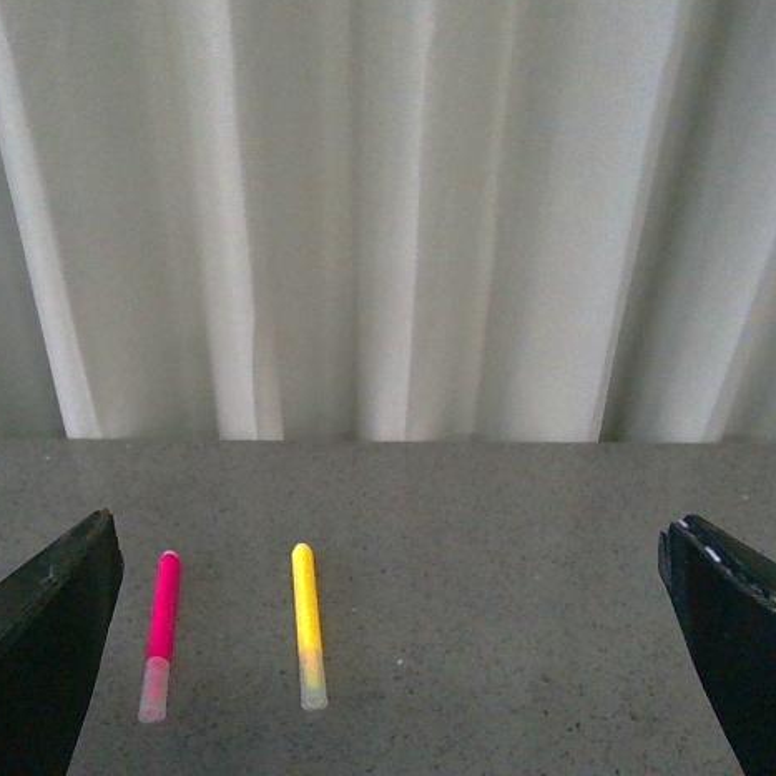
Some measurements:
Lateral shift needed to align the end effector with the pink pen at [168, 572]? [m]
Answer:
Left by 0.123 m.
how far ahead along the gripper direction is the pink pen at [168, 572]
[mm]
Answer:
Roughly 269 mm.
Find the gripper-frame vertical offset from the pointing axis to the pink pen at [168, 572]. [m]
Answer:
Down by 0.286 m.
